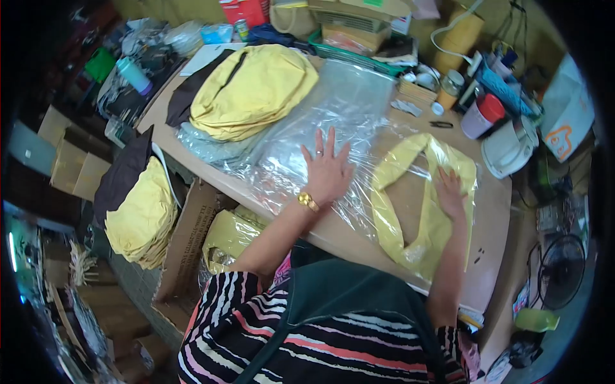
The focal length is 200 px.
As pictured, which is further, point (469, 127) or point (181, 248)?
point (181, 248)

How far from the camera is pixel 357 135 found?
18.17 inches

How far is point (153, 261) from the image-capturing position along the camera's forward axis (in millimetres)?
631

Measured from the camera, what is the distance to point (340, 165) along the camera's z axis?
0.41 meters

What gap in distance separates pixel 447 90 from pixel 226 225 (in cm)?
103.2

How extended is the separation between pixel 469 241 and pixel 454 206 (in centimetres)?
12.6

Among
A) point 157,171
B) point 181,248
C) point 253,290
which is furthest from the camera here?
point 181,248

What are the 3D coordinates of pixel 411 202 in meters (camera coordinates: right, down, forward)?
(0.264, 0.018, 0.436)

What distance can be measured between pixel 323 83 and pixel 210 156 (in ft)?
1.29

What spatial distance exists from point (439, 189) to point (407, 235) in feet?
0.46

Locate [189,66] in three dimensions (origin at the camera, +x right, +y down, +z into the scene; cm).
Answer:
(-55.4, -61.8, 67.2)

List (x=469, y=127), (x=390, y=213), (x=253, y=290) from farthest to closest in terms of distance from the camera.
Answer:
(x=469, y=127) > (x=390, y=213) > (x=253, y=290)

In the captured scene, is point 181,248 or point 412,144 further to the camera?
point 181,248

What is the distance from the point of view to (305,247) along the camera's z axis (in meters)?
0.50

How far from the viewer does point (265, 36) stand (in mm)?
588

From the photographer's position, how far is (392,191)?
1.490 ft

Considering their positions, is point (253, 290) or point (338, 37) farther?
point (338, 37)

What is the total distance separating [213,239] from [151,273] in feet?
3.91

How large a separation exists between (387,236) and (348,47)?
0.57m

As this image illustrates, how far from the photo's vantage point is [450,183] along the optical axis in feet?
1.29

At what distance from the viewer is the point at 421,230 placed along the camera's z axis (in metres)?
0.39

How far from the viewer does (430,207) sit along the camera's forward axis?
405 mm

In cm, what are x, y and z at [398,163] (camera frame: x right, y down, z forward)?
(22.0, -7.4, 42.1)
